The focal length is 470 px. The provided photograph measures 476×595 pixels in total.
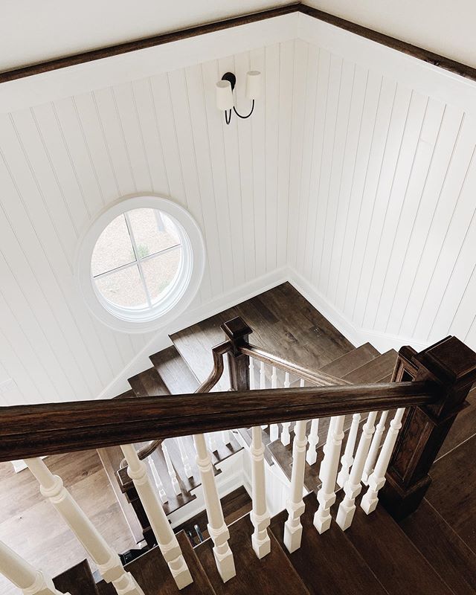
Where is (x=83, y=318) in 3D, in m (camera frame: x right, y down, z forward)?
(-1.15, 0.16, 3.49)

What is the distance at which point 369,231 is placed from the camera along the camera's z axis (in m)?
3.39

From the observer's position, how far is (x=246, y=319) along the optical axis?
4.26 metres

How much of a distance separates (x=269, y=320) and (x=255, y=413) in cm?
330

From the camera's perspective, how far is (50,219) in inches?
117

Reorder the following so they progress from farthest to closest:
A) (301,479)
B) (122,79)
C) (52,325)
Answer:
1. (52,325)
2. (122,79)
3. (301,479)

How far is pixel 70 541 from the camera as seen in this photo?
11.2 feet

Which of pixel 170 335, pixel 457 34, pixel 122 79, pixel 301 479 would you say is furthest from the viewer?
pixel 170 335

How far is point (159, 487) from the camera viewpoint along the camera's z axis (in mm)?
3238

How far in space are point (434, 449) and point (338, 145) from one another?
2375mm

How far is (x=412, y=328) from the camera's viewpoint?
3.38 meters

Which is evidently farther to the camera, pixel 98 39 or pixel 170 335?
pixel 170 335

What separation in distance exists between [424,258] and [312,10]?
1.77 metres

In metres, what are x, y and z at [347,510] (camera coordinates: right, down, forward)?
(0.36, 0.70, 1.54)

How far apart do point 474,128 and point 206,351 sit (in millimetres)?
2541

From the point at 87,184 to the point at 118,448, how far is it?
2.17 metres

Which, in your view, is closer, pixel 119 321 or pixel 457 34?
pixel 457 34

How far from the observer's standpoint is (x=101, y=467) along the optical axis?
3.83 metres

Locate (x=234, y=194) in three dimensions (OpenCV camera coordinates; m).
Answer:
(-0.03, -0.81, 3.69)

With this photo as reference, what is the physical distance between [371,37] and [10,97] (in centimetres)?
203

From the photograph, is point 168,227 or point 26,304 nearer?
point 26,304

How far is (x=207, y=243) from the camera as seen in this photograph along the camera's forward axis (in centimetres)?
380

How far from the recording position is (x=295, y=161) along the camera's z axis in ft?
12.5
